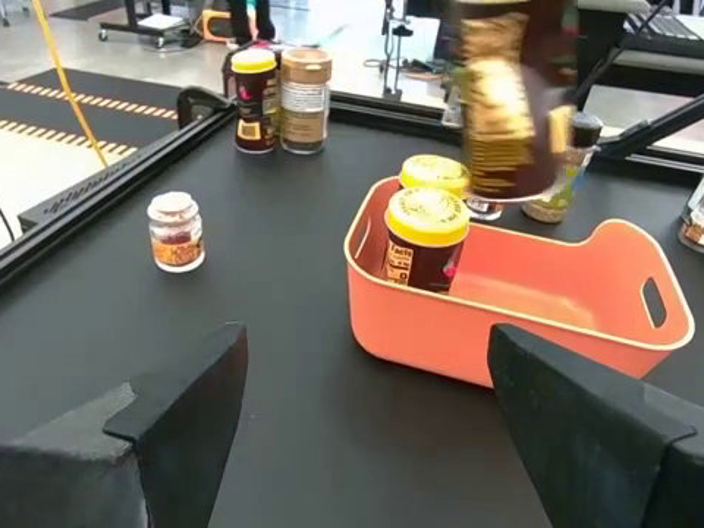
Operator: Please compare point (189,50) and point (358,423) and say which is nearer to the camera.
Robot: point (358,423)
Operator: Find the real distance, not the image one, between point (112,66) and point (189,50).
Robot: 693 mm
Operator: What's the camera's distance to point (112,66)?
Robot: 3423 mm
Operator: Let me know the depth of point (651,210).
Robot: 552 mm
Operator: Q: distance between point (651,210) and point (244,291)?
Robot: 465 mm
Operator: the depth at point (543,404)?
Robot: 86 mm
